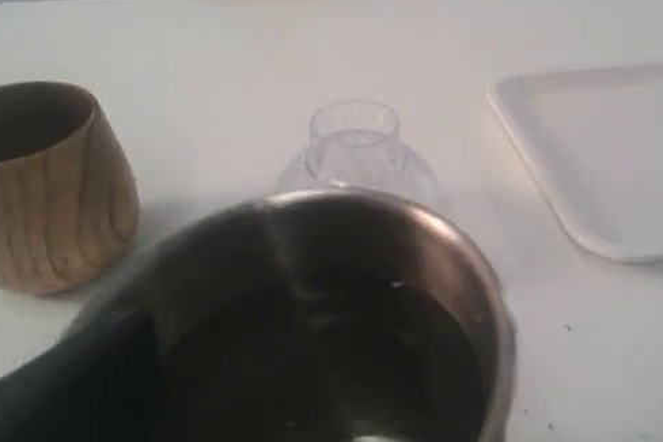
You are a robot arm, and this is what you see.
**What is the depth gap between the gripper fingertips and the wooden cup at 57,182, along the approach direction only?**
14.7 centimeters

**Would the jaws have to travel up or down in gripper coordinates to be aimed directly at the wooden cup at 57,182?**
down

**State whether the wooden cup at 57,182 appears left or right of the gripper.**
left

